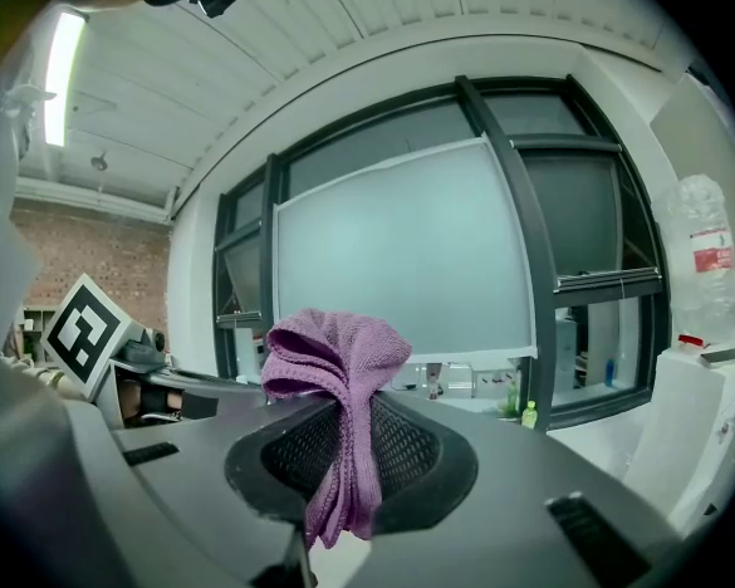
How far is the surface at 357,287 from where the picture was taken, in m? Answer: 1.12
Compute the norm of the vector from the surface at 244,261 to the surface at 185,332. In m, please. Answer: 0.95
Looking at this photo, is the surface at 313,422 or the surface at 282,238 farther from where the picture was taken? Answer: surface at 282,238
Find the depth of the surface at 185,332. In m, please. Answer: 1.41
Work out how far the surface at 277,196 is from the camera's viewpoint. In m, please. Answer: 1.45
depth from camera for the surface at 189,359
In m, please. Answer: 1.36
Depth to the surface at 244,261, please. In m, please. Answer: 1.67
